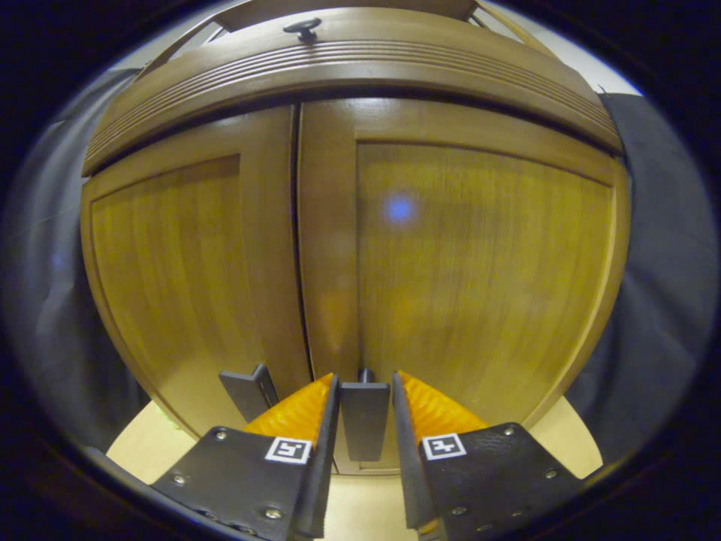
<question>Does point (481, 435) appear deeper in the image than point (405, 127)? True or false?</question>
<answer>false</answer>
<question>Please report the distance between the lens and point (528, 315). Report lengths in meters.</question>
<answer>Along the camera's viewing axis, point (528, 315) is 0.136 metres out.</answer>
<question>Estimate the distance from the camera to point (375, 146). Report lengths in meters.</question>
<answer>The estimated depth of point (375, 146) from the camera is 0.104 metres.</answer>
<question>Is the camera more than 0.24 metres away from point (196, 134)? True or false?</question>
<answer>false</answer>
<question>How far off is point (206, 155) from whoever took this picture, in meters?</question>
<answer>The camera is separated from point (206, 155) by 0.105 metres.</answer>
<question>how far between point (405, 127) and point (481, 435)
Report lengths in meters.</question>
<answer>Point (405, 127) and point (481, 435) sit about 0.153 metres from each other.</answer>
